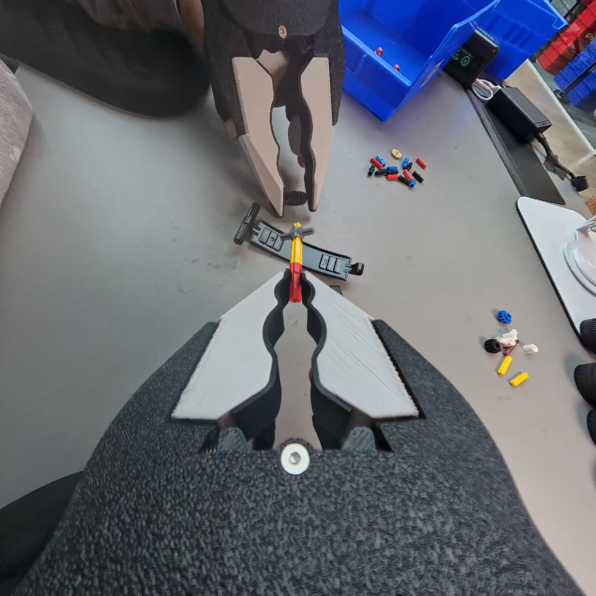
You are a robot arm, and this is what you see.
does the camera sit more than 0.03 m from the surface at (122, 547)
Yes

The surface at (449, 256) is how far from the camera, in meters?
0.270 m

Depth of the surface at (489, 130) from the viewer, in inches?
16.8 in

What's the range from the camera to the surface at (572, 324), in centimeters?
29.0 cm

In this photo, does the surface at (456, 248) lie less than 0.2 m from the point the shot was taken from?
No

